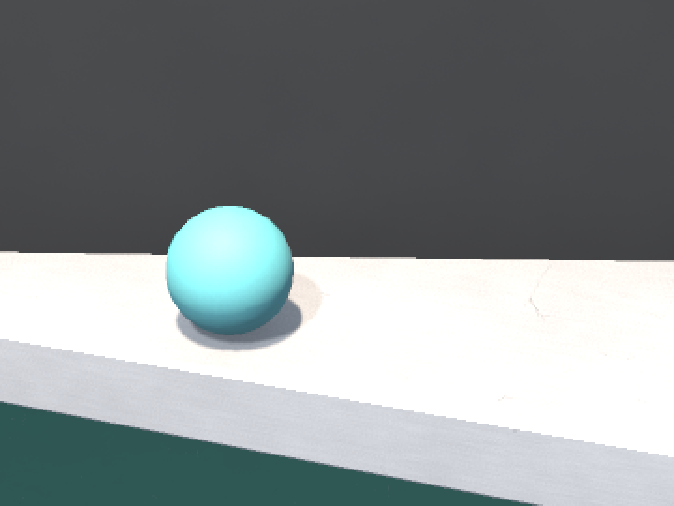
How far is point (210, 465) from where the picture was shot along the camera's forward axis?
1.470 meters

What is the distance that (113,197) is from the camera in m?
0.436

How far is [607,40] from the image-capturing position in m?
0.416

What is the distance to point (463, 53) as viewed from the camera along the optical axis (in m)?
0.417

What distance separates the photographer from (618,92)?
425 mm

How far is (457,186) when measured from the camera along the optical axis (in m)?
0.438

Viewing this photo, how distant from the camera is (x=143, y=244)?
445 millimetres

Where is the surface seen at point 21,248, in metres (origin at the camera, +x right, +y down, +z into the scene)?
(-0.121, -0.002, 0.444)

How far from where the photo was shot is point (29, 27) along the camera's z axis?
40.7 centimetres
